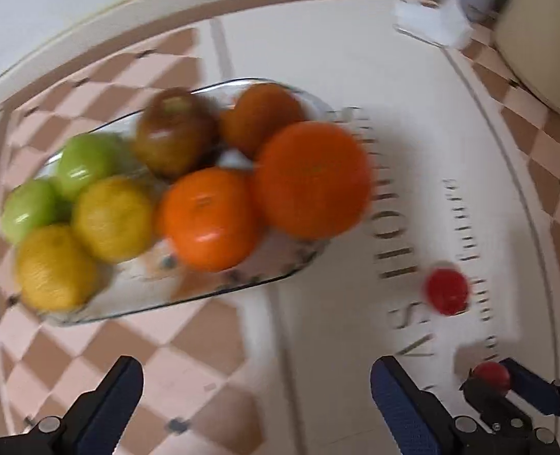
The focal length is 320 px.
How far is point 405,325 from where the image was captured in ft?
0.635

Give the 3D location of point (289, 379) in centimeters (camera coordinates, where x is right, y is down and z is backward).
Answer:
(0.7, 9.8, -18.9)

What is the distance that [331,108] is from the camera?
0.246 meters

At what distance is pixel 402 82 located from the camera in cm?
25.3

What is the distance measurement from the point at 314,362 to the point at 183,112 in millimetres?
178

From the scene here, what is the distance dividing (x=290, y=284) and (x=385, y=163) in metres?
0.117

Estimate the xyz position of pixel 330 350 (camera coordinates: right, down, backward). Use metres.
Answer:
(0.034, 0.079, -0.193)

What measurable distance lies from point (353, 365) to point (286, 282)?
0.234 ft

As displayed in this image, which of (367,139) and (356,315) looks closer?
(356,315)

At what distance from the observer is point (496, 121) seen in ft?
0.780

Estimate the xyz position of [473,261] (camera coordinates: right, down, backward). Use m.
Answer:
(0.145, 0.020, -0.203)

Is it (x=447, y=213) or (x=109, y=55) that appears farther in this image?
(x=109, y=55)

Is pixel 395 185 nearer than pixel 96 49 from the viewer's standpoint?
Yes

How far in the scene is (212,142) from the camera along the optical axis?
19.4 centimetres

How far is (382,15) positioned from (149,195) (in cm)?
31.4

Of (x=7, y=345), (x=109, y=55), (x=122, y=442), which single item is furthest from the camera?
(x=109, y=55)

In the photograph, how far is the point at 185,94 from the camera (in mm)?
183

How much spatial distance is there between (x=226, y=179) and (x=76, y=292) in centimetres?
11.7

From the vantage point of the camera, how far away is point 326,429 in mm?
176

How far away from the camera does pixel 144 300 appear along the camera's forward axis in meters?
0.186

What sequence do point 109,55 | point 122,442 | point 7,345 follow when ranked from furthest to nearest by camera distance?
1. point 109,55
2. point 7,345
3. point 122,442

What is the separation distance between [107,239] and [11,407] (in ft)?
0.748

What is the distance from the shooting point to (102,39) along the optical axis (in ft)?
0.983
